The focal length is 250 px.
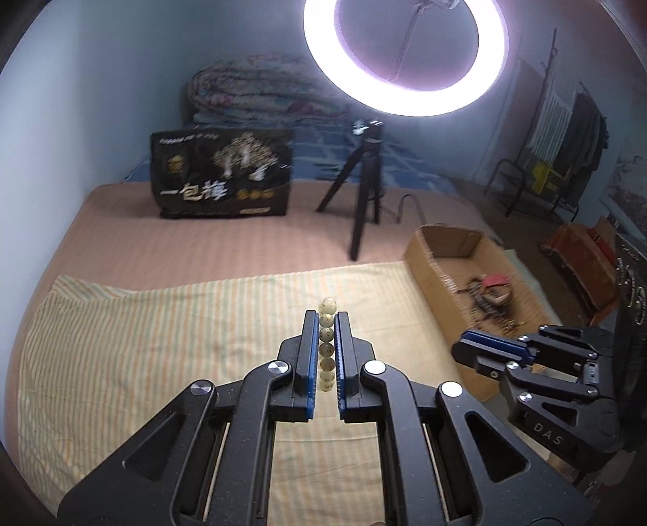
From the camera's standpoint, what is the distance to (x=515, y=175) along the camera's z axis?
1.664 m

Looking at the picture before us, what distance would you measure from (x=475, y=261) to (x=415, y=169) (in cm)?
49.6

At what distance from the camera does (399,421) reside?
0.177 ft

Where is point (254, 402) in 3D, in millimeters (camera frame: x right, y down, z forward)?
(-20, 43, 62)

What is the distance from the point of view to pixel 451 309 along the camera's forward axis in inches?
10.04

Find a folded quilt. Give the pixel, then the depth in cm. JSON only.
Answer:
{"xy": [259, 93], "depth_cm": 84.4}

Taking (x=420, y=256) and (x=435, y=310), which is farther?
(x=420, y=256)

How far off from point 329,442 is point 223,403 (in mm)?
171

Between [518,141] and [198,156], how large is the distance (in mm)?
2535

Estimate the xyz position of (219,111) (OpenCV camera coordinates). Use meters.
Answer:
(-0.433, -0.594, 0.841)

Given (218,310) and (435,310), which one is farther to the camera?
(435,310)

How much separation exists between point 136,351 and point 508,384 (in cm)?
32.1

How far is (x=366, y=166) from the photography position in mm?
330

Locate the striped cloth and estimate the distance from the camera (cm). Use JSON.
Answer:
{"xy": [162, 348], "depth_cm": 21.0}

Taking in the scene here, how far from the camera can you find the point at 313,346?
0.093 m

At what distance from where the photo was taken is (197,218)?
37.9 cm

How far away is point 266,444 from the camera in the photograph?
50 mm

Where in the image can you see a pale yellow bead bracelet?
(326,344)

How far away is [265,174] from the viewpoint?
0.364 meters

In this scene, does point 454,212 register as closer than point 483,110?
Yes
